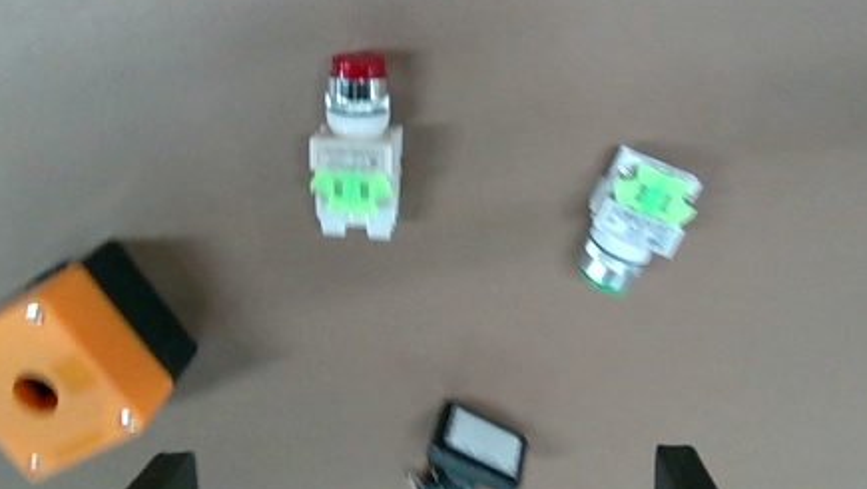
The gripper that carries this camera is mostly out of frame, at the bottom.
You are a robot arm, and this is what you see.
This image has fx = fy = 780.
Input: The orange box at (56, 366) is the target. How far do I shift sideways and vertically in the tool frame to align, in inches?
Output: You'd move 7.1in to the left and 1.5in down.
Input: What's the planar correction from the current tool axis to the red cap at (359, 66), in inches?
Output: Move the gripper 1.6in to the left and 3.7in up.
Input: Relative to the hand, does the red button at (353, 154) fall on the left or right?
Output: The red button at (353, 154)? left.
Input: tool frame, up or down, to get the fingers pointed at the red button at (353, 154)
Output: Move up.
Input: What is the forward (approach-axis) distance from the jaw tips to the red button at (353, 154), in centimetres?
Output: About 17.7cm along the axis.
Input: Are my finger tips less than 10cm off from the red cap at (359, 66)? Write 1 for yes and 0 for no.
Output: 0
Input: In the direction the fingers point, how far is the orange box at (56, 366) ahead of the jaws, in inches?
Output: The orange box at (56, 366): 6.9in.
